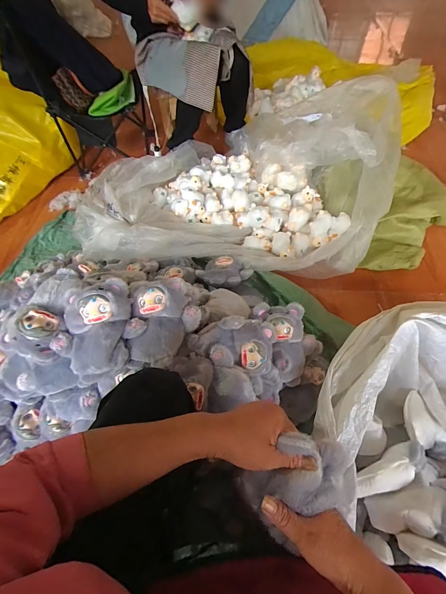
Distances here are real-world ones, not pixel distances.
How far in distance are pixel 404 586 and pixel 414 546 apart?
359mm

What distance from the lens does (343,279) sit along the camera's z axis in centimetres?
97.1

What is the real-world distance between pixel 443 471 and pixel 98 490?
29.97 inches

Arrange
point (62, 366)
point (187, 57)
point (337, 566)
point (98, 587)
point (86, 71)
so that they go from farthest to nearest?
point (86, 71) > point (187, 57) > point (62, 366) > point (337, 566) > point (98, 587)

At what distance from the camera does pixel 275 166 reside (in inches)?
43.11

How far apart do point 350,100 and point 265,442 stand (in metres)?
1.302

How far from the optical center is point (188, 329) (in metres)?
0.569

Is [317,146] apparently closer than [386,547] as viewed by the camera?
No

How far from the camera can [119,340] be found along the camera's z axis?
1.736ft

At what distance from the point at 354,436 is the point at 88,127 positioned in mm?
1480

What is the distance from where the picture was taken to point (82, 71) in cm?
106.0

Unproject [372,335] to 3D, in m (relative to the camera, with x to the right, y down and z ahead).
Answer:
(0.353, 0.090, 0.661)

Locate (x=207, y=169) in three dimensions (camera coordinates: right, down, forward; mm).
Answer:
(-63, -533, 1167)

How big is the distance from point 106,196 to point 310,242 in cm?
71.9

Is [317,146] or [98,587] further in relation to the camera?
[317,146]

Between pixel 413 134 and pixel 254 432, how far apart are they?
1.672 metres

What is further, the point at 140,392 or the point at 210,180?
the point at 210,180

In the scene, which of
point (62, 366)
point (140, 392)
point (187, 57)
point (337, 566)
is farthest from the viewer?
point (187, 57)

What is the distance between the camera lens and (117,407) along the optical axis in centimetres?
42.3

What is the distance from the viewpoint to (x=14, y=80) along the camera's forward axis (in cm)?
106.2

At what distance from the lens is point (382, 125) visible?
99.4 cm

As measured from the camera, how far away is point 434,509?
535 mm

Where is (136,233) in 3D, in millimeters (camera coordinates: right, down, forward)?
(-266, -197, 862)
